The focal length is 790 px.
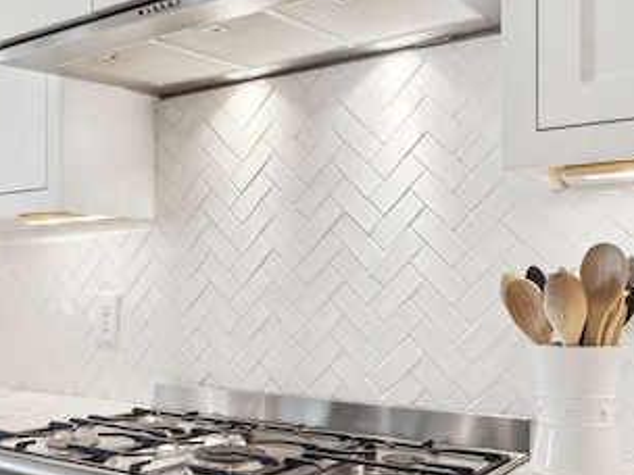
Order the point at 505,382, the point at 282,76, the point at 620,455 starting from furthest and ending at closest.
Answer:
the point at 282,76
the point at 505,382
the point at 620,455

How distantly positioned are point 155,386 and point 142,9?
935 millimetres

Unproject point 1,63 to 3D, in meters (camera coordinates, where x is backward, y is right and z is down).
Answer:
(-1.62, -0.65, -0.36)

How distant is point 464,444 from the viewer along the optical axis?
1489 mm

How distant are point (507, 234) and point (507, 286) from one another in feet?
0.81

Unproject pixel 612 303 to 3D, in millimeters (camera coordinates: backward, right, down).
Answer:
(-1215, 434, 100)

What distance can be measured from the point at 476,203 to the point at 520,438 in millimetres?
442

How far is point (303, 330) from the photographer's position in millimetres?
1721

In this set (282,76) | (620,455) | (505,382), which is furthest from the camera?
(282,76)

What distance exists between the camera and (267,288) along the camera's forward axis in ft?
5.84

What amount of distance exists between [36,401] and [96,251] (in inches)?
16.8

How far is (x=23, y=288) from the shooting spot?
2.20m

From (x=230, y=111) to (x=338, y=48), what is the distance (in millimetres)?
355

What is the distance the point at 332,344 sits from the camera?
168 cm

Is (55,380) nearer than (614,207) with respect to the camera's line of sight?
No

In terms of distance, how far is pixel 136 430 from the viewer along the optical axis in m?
1.57

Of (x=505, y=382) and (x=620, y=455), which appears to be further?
(x=505, y=382)

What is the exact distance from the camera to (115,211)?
6.12ft

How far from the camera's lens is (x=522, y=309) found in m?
1.27

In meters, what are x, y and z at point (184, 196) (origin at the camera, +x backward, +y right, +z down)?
(-1.93, -0.32, -0.10)

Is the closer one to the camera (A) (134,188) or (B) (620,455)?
(B) (620,455)

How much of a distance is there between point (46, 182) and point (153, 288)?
382mm

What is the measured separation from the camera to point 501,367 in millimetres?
1493
